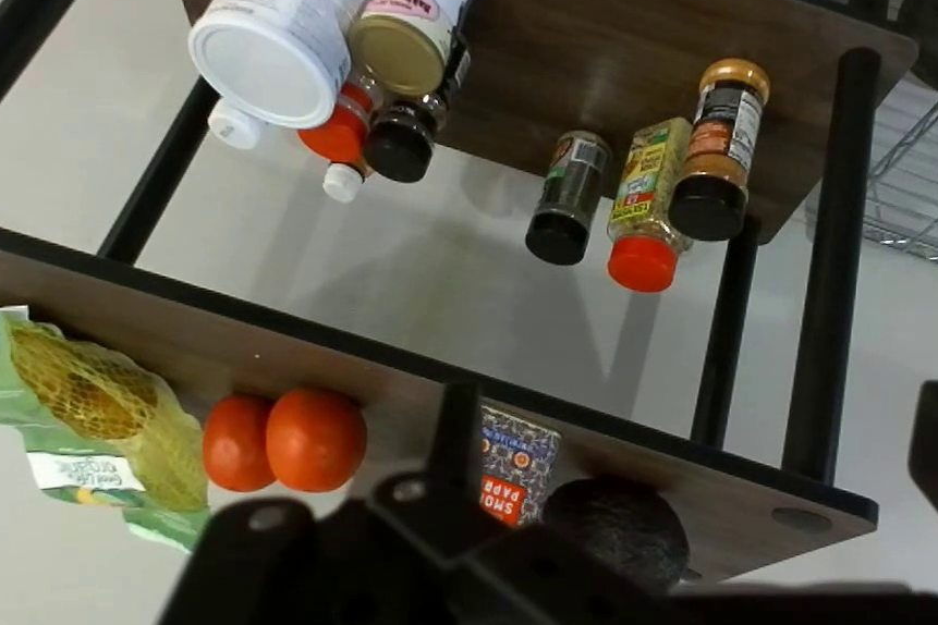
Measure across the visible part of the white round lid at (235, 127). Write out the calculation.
Actual size ≈ 4.1 cm
Opposite edges: (211, 113), (259, 141)
Apparent size = √((259 - 211)² + (141 - 113)²) = 56 px
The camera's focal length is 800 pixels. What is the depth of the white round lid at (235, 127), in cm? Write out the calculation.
Distance = focal length · actual size / apparent size = 800 · 4.1 / 56 = 58.6 cm
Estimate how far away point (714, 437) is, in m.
0.70
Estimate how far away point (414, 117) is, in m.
0.63
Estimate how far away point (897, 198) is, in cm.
101.4
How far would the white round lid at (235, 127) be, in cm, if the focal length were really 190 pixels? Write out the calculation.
Distance = focal length · actual size / apparent size = 190 · 4.1 / 56 = 13.9 cm
